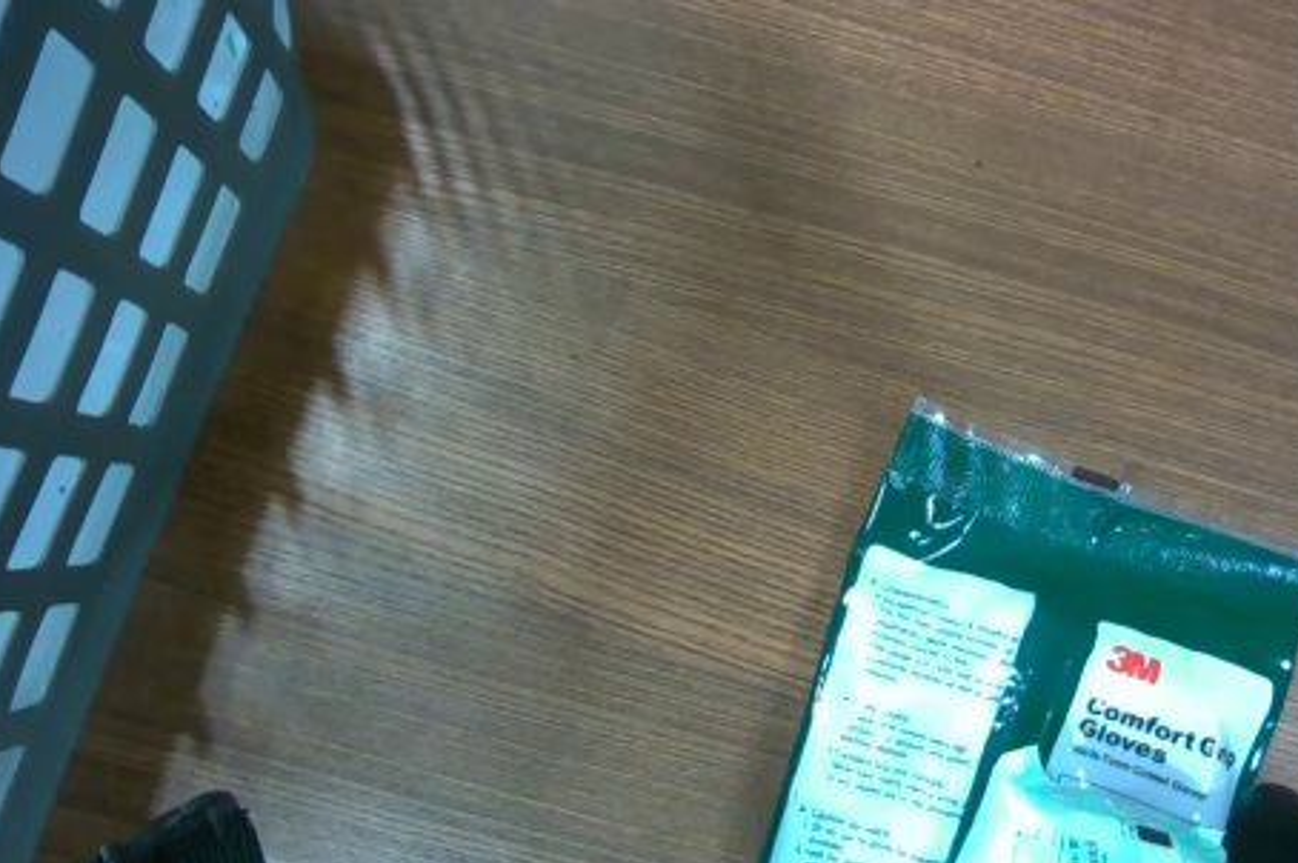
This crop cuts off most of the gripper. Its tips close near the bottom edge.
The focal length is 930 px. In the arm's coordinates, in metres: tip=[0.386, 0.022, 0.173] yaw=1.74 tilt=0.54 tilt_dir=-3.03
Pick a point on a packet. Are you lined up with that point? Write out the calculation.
Packet: at (1064, 632)
Where the gripper would land: (718, 680)
Offset right in the picture ≈ 0.101 m
Offset up in the picture ≈ 0.016 m
Picture right, in the arm's axes = (cos(yaw), sin(yaw)) = (cos(1.74), sin(1.74)) = (-0.168, 0.986)
Picture up, in the arm's axes = (-sin(yaw), cos(yaw)) = (-0.986, -0.168)
Move = offset right × picture right + offset up × picture up = 0.101 × (-0.168, 0.986) + 0.016 × (-0.986, -0.168) = (-0.033, 0.097) m
New position = tip + move = (0.386, 0.022) + (-0.033, 0.097) = (0.353, 0.119) m
Length of the move = √((-0.033)² + 0.097²) = 0.102 m
Lined up (within 0.02 m)? 0.102 ≥ 0.02, so no
